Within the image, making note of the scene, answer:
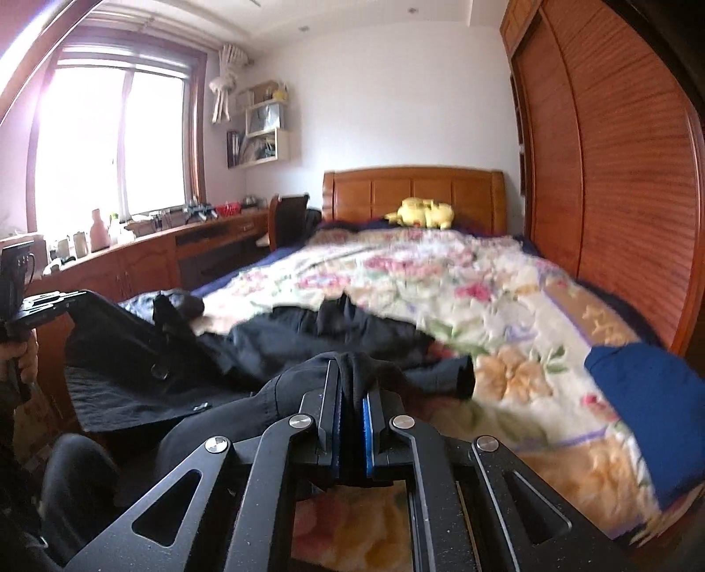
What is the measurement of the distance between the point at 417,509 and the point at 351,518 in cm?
26.1

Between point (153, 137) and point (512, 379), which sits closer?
point (512, 379)

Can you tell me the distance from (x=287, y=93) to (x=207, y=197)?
117.9 cm

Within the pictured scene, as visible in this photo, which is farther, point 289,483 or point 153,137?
point 153,137

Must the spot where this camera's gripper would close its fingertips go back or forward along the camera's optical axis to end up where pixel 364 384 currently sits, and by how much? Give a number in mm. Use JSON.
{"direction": "back", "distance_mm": 26}

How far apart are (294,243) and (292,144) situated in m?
1.10

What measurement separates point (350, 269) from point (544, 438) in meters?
0.95

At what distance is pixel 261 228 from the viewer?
2050 mm

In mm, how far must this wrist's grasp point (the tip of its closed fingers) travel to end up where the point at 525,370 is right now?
463

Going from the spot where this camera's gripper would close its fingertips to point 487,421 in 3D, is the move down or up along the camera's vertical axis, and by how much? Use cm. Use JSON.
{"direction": "down", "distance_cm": 14.4}

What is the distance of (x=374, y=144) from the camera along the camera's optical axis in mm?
1921

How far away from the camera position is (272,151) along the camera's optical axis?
6.492 ft

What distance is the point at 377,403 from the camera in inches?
3.57

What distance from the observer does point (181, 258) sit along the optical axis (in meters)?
1.33

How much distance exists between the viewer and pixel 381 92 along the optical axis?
5.673 ft

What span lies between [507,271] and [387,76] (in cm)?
190.1

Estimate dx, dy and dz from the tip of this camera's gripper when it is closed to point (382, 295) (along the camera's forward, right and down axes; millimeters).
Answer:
(699, 100, -50)

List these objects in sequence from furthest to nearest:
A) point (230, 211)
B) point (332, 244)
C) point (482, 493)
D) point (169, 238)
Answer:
point (230, 211) → point (332, 244) → point (169, 238) → point (482, 493)

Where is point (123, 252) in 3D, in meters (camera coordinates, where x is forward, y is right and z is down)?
(0.947, -1.074, -0.229)

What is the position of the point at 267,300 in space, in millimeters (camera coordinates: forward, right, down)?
(845, -260, 1)

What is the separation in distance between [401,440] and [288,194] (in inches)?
97.74

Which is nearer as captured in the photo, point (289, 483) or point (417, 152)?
point (289, 483)

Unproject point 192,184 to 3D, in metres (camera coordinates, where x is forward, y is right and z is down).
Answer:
(1.782, -1.262, -0.936)

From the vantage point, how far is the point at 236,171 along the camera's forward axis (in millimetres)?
2169

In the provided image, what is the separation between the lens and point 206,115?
5.454ft

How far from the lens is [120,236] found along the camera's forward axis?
1121 mm

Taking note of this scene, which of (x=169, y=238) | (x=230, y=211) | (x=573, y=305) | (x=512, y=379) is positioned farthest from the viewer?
(x=230, y=211)
